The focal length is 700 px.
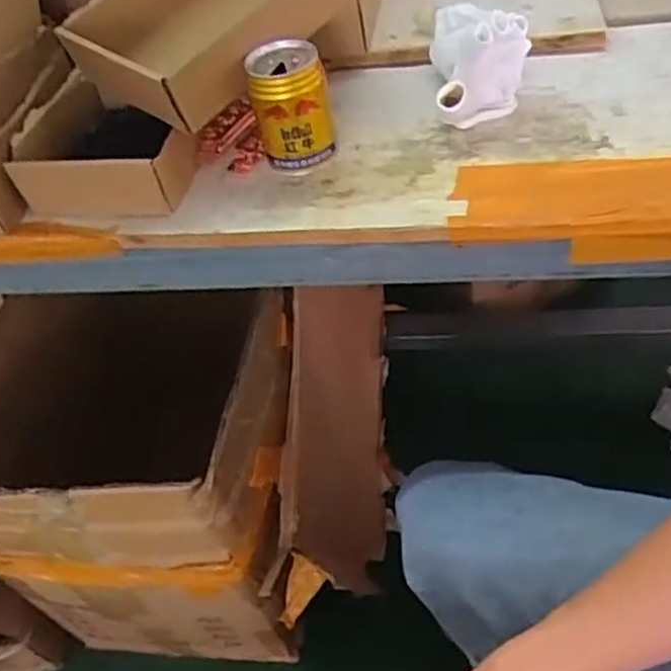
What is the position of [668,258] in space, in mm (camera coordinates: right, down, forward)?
(257, -59, 526)

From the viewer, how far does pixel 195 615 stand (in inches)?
33.64

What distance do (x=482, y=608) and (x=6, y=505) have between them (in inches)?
18.86

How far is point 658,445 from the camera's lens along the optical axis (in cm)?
102.0

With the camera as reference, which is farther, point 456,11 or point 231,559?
point 231,559

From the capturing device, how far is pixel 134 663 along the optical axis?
104.3cm

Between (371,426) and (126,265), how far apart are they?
0.595 m

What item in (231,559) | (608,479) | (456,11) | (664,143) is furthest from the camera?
(608,479)

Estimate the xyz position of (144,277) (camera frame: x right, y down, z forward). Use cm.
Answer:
(-16.6, -5.1, 61.7)

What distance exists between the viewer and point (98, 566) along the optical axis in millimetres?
778

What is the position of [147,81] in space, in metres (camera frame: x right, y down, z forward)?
(-0.144, -0.195, 0.538)

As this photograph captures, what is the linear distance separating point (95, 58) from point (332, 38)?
0.707 feet

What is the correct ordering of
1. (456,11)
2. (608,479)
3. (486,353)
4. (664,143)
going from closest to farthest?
(664,143) → (456,11) → (608,479) → (486,353)

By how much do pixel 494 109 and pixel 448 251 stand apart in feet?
0.463

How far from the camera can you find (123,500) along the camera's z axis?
71.1cm

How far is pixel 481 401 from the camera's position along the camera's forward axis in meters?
1.202

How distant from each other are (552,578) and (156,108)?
1.539 feet

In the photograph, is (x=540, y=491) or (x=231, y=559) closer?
(x=540, y=491)

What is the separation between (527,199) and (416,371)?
687mm

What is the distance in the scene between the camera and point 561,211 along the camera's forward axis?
0.510 meters

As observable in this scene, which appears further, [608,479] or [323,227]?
[608,479]

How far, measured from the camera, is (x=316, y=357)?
105.8cm

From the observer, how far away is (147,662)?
1048 millimetres
